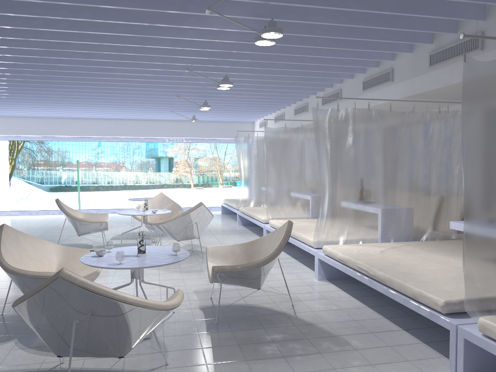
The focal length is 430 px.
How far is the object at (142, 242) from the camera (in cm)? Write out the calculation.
Edges: (141, 231), (141, 254)
True span ≈ 18.0 cm
Span in pixels = 254 - 231 = 23 px
Distance = focal length · true span / span in pixels = 430 · 18.0 / 23 = 336.5 cm
